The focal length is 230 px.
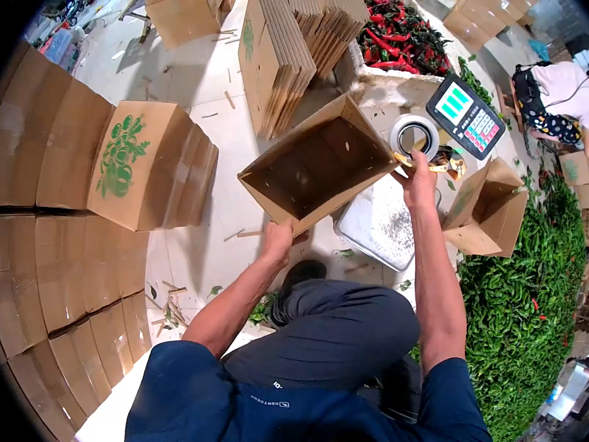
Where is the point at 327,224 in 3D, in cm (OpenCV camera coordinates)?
(11.4, 1.2, 77.6)

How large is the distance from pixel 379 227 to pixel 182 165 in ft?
1.96

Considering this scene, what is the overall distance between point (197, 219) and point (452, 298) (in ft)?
2.36

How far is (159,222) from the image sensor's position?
469 millimetres

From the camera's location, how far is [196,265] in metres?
0.76

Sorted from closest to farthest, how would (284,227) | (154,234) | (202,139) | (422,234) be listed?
(422,234) < (284,227) < (202,139) < (154,234)

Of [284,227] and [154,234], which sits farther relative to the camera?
[154,234]

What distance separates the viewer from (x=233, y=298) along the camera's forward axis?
38.7 cm

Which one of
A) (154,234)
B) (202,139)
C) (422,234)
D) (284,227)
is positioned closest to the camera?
(422,234)

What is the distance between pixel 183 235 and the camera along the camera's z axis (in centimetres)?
75.5

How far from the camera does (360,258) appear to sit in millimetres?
769

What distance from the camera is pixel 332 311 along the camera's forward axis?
0.33m

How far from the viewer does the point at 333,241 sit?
2.525 ft

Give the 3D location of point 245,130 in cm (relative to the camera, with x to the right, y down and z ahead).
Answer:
(-18.3, -32.7, 75.7)

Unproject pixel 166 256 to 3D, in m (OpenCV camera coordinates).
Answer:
(-0.493, 0.131, 0.758)

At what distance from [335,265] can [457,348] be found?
52.6 cm

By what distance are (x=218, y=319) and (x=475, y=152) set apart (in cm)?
76.0

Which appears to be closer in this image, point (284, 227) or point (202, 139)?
point (284, 227)

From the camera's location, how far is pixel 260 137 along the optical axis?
0.74 metres

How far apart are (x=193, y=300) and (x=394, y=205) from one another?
793 millimetres

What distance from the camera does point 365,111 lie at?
0.75 meters

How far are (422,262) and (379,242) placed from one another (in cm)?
31.9
